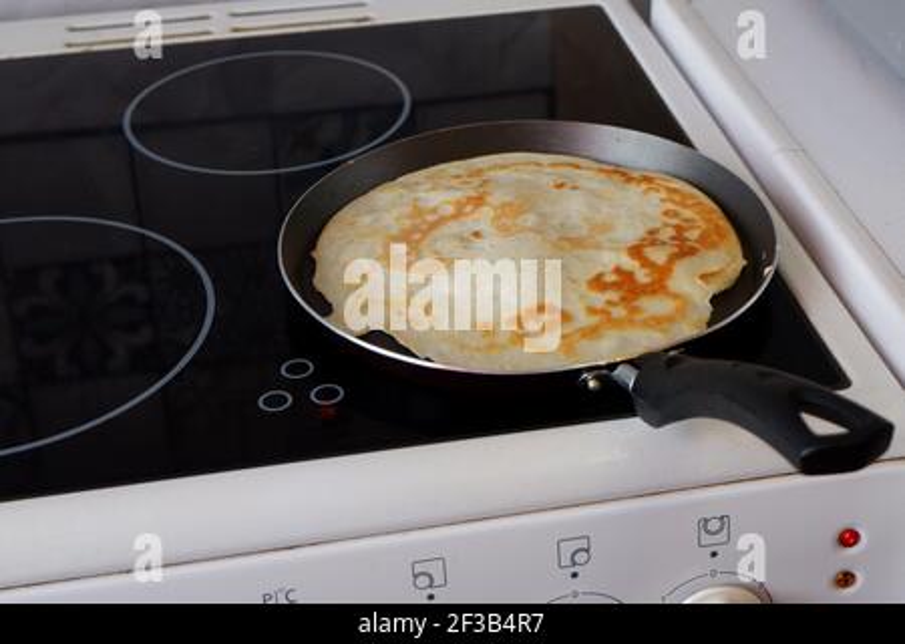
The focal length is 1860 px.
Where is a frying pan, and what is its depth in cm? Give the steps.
Position in the image: (642, 375)
Edges: (334, 170), (889, 423)
Size in the image = √((889 - 334)² + (423 - 170)²) = 610 px
True size ≈ 29.0 cm
Distance from the camera = focal length · true size / size in the image = 1860 · 29.0 / 610 = 88.4 cm
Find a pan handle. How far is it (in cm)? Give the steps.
Position in the image: (759, 409)
Edges: (618, 369), (887, 445)
Size in the image = √((887 - 618)² + (445 - 369)²) = 280 px
True size ≈ 12.2 cm
Distance from the camera = focal length · true size / size in the image = 1860 · 12.2 / 280 = 81.0 cm
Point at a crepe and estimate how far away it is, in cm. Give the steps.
Position in the image: (544, 222)
Edges: (314, 250), (741, 262)
Size in the image = √((741 - 314)² + (262 - 250)²) = 427 px
True size ≈ 23.0 cm
Distance from the camera = focal length · true size / size in the image = 1860 · 23.0 / 427 = 100.2 cm
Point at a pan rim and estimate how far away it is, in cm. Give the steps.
Position in the image: (523, 373)
Edges: (278, 260), (777, 260)
Size in the image = 777 - 278 = 499 px
True size ≈ 25.2 cm
Distance from the camera = focal length · true size / size in the image = 1860 · 25.2 / 499 = 93.9 cm
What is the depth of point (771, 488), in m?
0.870
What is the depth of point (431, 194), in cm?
104.4
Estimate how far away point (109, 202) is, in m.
1.083
